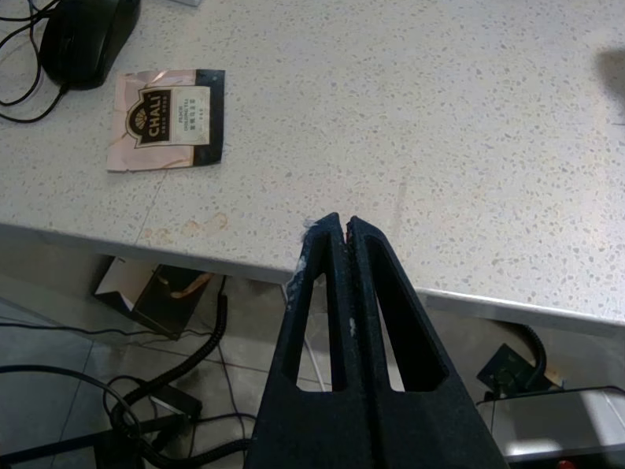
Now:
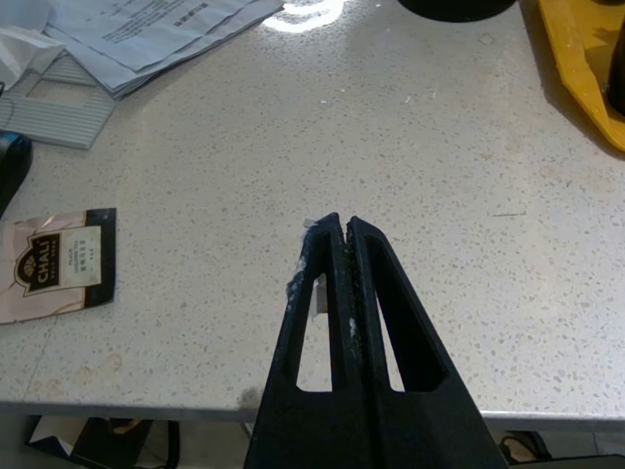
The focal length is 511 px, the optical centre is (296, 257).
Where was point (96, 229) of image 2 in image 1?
[206, 90]
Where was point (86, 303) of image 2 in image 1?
[195, 162]
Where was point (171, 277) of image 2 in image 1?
[277, 146]
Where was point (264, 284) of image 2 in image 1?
[370, 165]
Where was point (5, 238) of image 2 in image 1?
[117, 89]
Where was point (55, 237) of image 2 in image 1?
[166, 93]
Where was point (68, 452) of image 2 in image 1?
[129, 307]
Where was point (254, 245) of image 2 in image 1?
[362, 124]
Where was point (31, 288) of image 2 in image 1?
[142, 140]
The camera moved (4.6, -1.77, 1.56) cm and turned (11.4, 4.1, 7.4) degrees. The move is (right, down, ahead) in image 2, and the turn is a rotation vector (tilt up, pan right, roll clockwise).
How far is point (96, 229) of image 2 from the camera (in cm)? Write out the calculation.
In image 1: (206, 90)
Lens distortion: small
Corrected for the turn = (206, 90) rotated by (-11.4, -4.1, -7.4) degrees = (158, 210)
Parallax in x = 158 - 96 = 62 px
Pixels from centre = 158 - 296 = -138 px
Depth = (focal length * move right - pixels from centre * move ahead) / parallax = (511 * 4.6 - (-138) * 1.56) / 62 = (2350.6 - (-215.28)) / 62 = 2565.88 / 62 = 41.4 cm
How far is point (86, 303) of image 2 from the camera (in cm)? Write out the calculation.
In image 1: (195, 162)
Lens distortion: small
Corrected for the turn = (195, 162) rotated by (-11.4, -4.1, -7.4) degrees = (153, 280)
Parallax in x = 153 - 86 = 67 px
Pixels from centre = 153 - 296 = -143 px
Depth = (focal length * move right - pixels from centre * move ahead) / parallax = (511 * 4.6 - (-143) * 1.56) / 67 = (2350.6 - (-223.08)) / 67 = 2573.68 / 67 = 38.4 cm
